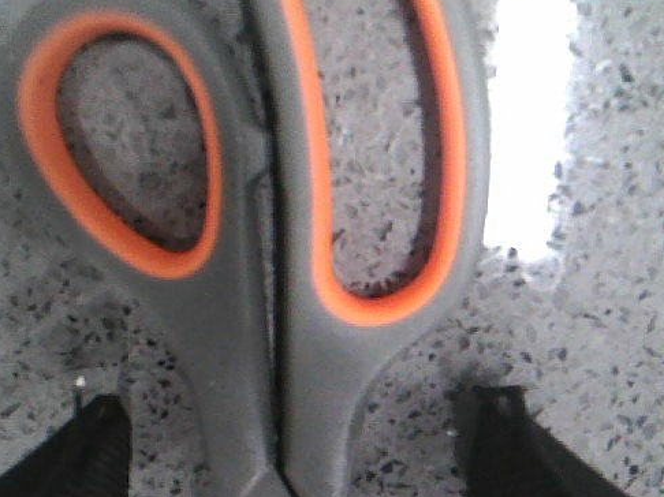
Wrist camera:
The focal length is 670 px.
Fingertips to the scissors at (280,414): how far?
7 millimeters
